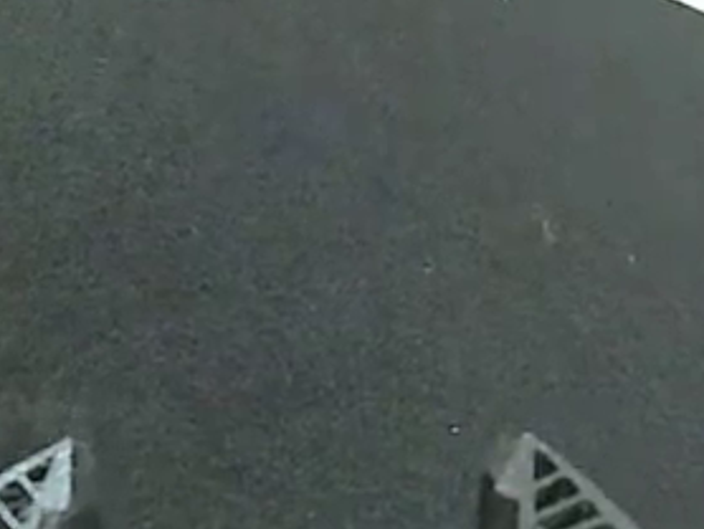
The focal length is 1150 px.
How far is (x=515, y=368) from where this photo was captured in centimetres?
26.6

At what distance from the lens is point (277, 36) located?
303mm

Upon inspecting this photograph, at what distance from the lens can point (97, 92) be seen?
263 mm

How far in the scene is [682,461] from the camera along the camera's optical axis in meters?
0.27

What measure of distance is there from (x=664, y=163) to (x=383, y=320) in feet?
0.40

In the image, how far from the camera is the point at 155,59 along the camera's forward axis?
0.914 ft

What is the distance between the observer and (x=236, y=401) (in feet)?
0.75

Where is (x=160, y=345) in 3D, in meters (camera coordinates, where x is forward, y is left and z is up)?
(0.228, 0.038, -0.016)

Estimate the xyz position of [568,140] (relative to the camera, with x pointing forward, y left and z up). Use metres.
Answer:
(0.328, -0.059, 0.034)

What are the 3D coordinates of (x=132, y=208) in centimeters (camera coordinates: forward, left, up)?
(24.6, 4.7, 1.2)

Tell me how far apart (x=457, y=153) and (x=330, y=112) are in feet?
0.12

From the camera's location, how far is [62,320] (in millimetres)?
222

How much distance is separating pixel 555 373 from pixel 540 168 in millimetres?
67

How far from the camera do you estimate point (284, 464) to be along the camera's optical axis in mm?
224

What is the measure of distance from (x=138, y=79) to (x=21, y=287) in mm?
71

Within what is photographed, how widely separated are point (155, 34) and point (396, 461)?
0.12m

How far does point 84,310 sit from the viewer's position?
22.6 cm
